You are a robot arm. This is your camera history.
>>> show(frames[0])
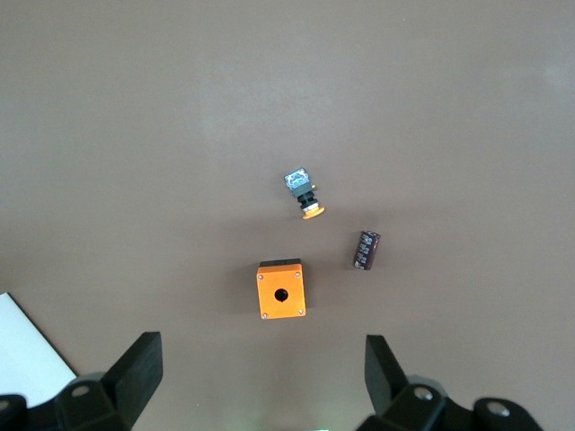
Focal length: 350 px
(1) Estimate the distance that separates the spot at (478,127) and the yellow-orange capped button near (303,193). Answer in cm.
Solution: 30.5
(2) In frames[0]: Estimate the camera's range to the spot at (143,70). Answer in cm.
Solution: 54.5
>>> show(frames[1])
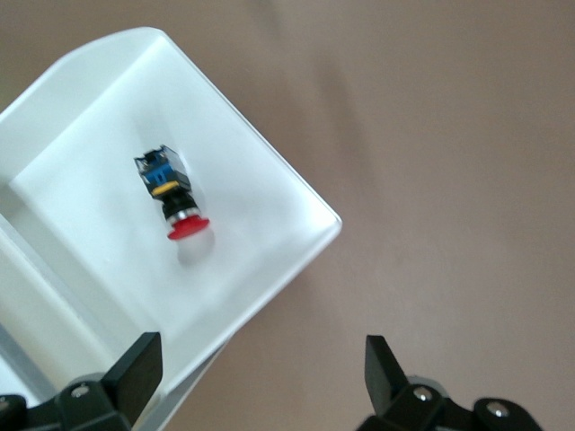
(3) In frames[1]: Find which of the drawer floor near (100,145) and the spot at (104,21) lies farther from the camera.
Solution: spot at (104,21)
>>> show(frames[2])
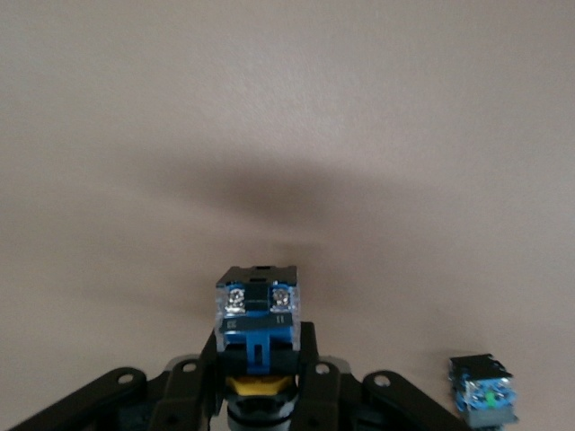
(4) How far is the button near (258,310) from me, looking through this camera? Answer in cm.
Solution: 12.9
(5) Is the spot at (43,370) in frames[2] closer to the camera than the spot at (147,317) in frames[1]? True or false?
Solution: True.
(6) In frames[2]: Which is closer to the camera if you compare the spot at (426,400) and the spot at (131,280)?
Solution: spot at (426,400)
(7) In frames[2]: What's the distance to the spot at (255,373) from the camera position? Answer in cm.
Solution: 12.6
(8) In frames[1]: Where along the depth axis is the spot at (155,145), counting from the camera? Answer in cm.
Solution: 33.5
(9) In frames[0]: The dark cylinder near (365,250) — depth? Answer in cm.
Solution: 57.4
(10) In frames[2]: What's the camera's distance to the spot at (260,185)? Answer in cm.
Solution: 24.3
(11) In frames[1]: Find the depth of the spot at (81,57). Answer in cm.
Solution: 29.8
